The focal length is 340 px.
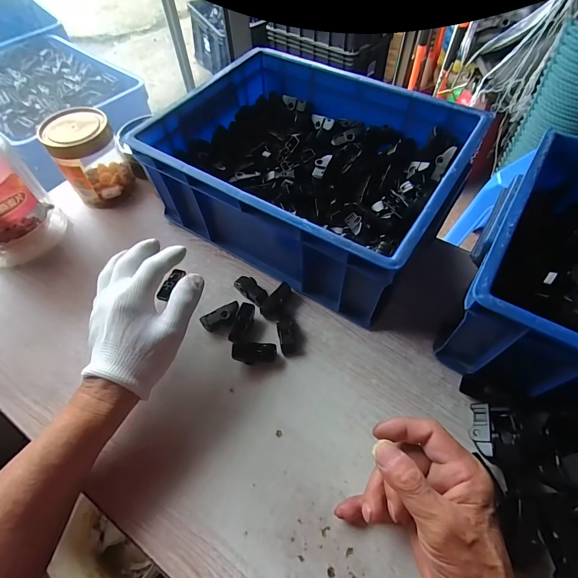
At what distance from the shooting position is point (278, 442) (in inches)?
12.99

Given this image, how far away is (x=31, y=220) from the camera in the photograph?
0.430 metres

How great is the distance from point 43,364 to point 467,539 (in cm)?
42.2

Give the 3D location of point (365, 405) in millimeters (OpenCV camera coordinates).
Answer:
(77, 118, 345)

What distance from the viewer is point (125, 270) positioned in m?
0.334

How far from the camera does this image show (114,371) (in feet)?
0.944

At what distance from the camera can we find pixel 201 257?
45.3cm

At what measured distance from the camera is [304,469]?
0.317 m

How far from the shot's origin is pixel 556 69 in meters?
1.017

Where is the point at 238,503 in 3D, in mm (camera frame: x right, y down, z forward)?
(-44, 191, 303)

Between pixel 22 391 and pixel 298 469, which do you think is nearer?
pixel 298 469

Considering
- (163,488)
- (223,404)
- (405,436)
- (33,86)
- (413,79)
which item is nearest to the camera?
(405,436)

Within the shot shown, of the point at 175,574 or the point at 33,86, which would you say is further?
the point at 33,86

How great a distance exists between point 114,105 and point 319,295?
3.049 ft

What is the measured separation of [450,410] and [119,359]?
1.037 feet

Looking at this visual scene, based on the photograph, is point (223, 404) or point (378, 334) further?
point (378, 334)

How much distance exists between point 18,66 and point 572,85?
5.746 feet

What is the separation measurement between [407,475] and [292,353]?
170mm

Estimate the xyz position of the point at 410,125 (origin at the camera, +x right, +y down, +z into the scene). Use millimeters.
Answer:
(156, -210, 438)

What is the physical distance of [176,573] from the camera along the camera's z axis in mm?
276

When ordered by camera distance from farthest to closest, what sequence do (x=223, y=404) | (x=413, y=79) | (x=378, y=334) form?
(x=413, y=79) → (x=378, y=334) → (x=223, y=404)

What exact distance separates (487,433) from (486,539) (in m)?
0.099

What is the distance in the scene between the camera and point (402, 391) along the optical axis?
1.154ft
